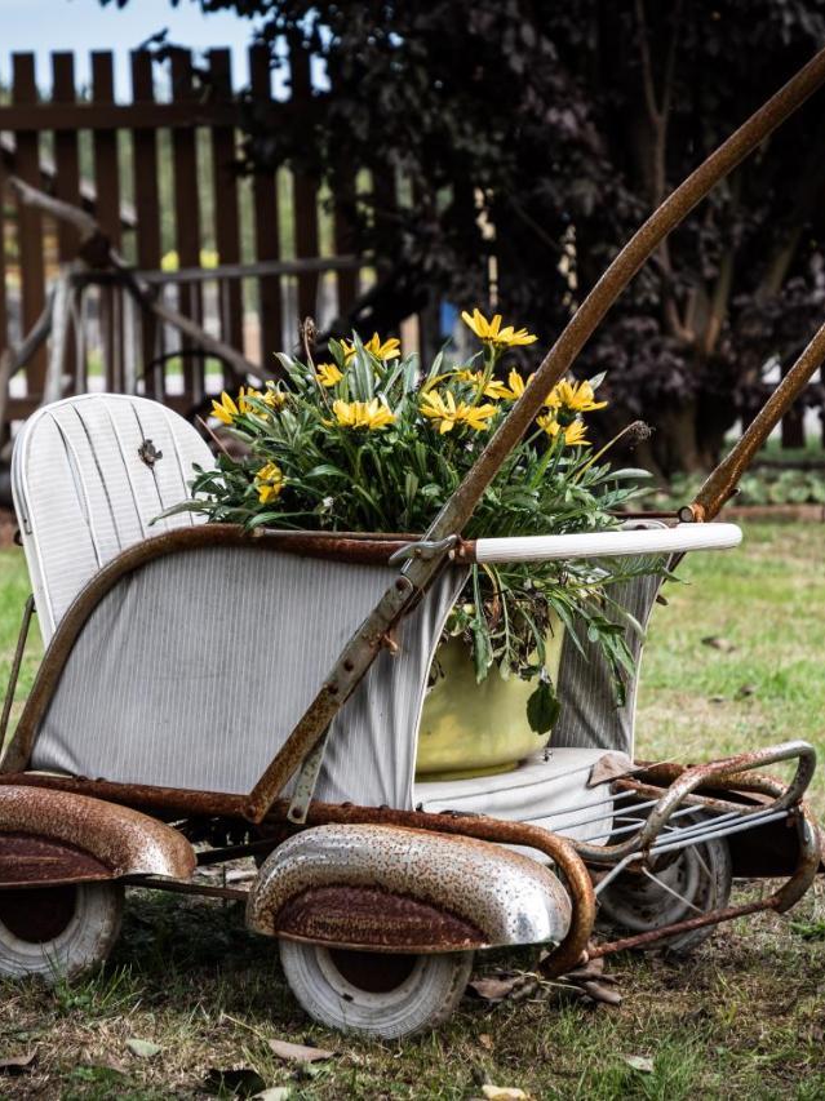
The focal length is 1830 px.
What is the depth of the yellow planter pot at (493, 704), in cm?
311.3
